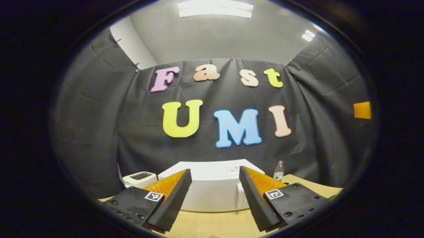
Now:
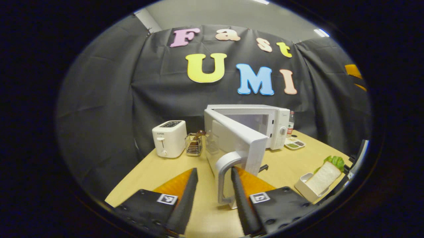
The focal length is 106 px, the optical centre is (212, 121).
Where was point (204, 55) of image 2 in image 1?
[179, 104]
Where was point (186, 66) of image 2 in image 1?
[162, 117]
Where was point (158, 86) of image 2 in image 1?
[138, 135]
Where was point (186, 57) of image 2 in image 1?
[163, 105]
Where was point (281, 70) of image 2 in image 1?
[270, 109]
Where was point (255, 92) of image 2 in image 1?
[238, 143]
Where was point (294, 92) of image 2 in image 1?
[288, 132]
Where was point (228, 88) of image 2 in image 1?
[206, 141]
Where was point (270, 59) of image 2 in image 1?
[256, 96]
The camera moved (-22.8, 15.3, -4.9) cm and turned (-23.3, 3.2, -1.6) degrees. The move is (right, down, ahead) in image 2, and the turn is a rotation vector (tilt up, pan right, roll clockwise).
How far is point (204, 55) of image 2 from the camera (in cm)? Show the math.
Same point in image 1: (179, 104)
Lens distortion: too large to triangulate
Estimated depth ≈ 74.4 cm
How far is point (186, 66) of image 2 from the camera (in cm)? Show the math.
Same point in image 1: (162, 117)
Lens distortion: too large to triangulate
Estimated depth ≈ 74.5 cm
